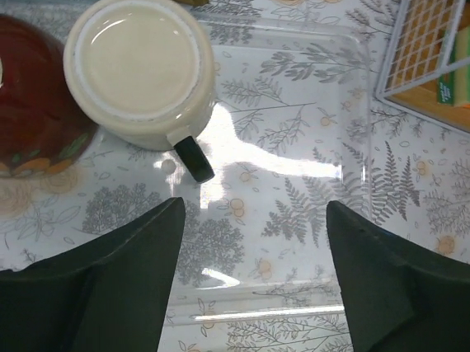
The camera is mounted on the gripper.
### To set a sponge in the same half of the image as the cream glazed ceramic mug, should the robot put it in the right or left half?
left

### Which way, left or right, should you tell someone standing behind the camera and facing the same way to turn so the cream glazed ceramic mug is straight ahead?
left

